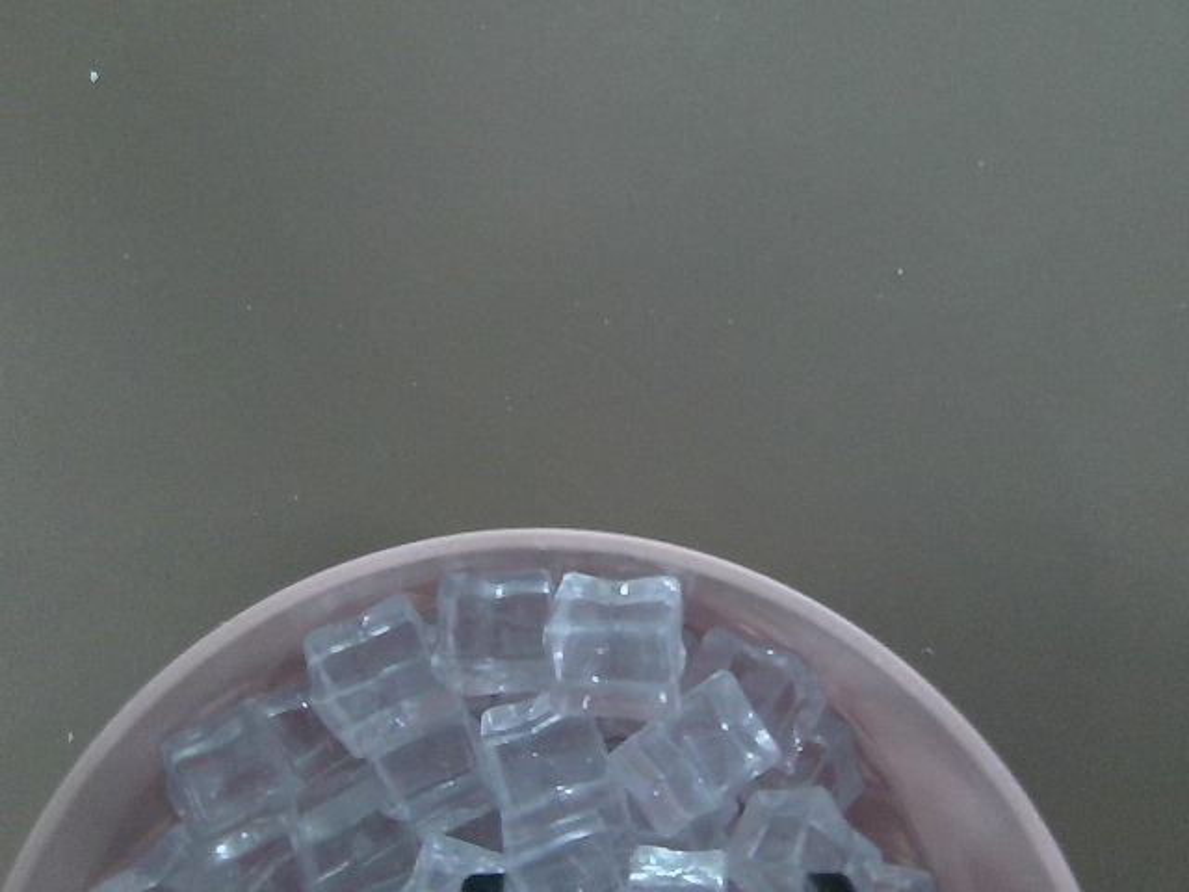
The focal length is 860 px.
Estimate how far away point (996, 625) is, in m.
0.241
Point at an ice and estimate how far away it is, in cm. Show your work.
Position in the image: (614, 632)
Edge pixels: (546, 644), (683, 649)
Apparent size = √((683 - 546)² + (649 - 644)²) = 137 px
Actual size ≈ 2.6 cm
Depth = focal length · actual size / apparent size = 860 · 2.6 / 137 = 16.3 cm
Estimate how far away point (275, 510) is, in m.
0.252
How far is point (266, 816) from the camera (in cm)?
17.1
